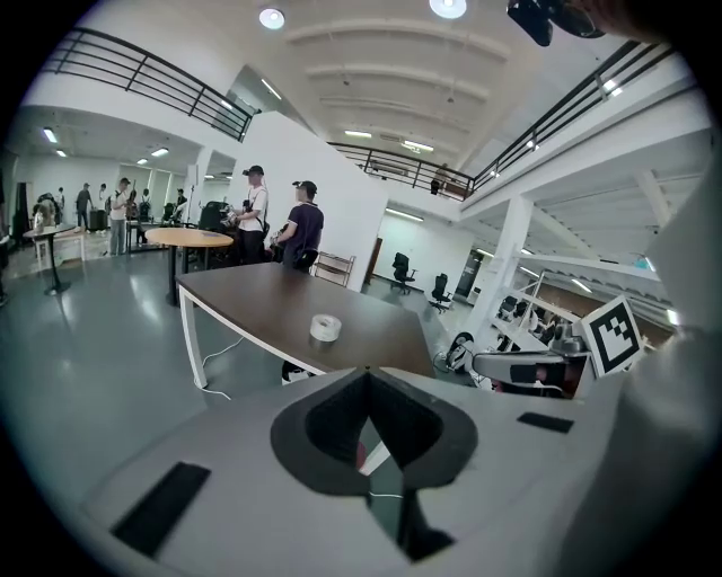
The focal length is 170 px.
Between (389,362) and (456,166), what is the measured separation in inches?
327.25

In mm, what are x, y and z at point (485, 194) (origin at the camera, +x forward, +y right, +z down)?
(2669, 2376, -1807)

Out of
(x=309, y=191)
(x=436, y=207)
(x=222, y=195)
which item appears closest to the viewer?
(x=309, y=191)

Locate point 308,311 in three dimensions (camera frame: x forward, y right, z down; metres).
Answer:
(0.757, -0.255, 0.116)

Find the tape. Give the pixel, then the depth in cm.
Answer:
(325, 327), 58.9 cm

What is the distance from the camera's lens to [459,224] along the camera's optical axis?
15.613ft

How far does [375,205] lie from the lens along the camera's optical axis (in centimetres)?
308.4

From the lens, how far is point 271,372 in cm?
122.9

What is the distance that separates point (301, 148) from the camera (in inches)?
113.92

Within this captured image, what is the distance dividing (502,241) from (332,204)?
117.07 inches

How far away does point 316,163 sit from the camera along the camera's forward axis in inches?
115.99

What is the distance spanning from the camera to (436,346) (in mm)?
2647

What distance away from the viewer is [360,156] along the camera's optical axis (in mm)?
4684

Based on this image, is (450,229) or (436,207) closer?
(436,207)

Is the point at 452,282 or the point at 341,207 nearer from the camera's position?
the point at 341,207

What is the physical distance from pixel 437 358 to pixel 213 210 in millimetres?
4450

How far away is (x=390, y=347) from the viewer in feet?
2.24

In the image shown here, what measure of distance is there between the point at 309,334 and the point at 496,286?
241.5 cm
